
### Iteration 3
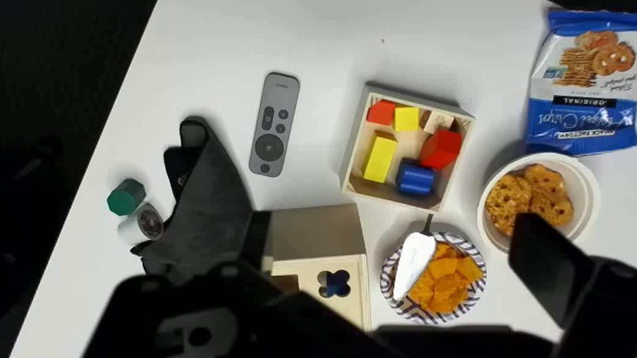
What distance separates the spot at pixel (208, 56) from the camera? Around 571 millimeters.
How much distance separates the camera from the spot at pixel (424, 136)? The depth is 604 millimeters.
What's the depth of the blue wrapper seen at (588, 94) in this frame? Its depth is about 581 millimeters.
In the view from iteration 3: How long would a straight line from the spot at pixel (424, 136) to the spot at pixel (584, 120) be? Roughly 203 millimeters.
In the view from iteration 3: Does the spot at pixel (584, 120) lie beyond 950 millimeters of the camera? no

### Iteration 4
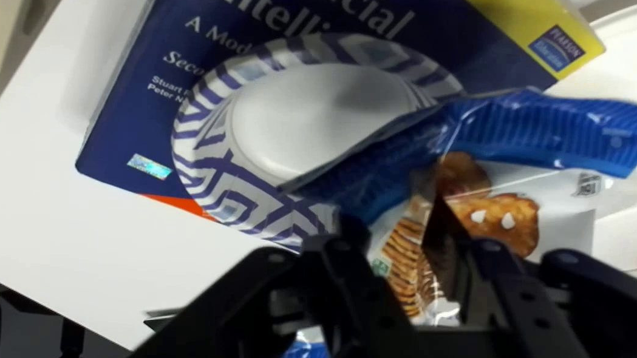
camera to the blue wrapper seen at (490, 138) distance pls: That's 151 millimeters.
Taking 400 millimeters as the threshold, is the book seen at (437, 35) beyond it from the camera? no
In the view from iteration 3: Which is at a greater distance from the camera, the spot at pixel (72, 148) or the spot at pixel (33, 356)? My answer is the spot at pixel (72, 148).
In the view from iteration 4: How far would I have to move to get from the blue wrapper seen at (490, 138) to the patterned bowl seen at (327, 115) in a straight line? I'd say 96 millimeters.
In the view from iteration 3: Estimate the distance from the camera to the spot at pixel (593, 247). It's roughly 675 millimeters from the lens.
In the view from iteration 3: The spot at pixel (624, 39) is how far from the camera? Around 557 millimeters.
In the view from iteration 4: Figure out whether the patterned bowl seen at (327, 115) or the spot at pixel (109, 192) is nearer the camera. Going with the patterned bowl seen at (327, 115).
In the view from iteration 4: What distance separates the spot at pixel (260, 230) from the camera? Depth: 251 millimeters.
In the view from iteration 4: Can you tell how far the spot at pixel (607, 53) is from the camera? About 249 millimeters from the camera.
